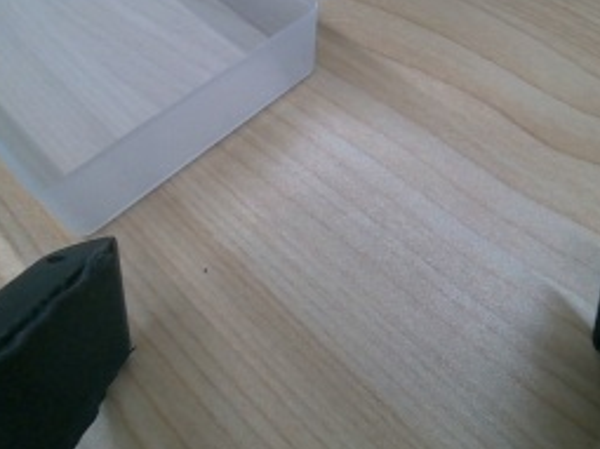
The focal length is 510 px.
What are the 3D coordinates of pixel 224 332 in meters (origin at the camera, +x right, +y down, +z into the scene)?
(-0.014, 0.021, 0.098)

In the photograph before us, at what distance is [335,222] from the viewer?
4.24 inches

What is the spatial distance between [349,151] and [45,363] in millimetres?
75

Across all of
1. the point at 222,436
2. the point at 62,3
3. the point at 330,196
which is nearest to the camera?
the point at 222,436

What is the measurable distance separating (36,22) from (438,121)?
109mm

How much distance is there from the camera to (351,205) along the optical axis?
109 millimetres

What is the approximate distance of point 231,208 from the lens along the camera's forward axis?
0.110 meters

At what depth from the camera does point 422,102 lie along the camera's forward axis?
0.122 meters

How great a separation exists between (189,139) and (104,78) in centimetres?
3.5

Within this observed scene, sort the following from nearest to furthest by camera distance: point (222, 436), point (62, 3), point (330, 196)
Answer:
1. point (222, 436)
2. point (330, 196)
3. point (62, 3)

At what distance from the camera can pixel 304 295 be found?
10.1cm

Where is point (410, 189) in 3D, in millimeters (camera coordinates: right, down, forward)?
(24, -8, 111)

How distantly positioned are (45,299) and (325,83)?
0.083m

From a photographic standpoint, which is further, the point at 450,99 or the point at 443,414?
the point at 450,99

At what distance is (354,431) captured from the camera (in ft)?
0.292

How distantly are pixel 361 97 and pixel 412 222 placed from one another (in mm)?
35

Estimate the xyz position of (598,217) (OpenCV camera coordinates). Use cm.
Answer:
(6.4, -0.2, 10.7)

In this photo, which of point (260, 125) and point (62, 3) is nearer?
point (260, 125)

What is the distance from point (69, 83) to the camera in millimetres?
127

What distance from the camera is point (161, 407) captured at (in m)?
0.092

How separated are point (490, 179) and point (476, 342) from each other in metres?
0.037

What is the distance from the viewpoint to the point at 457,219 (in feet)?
0.352

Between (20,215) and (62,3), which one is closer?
(20,215)
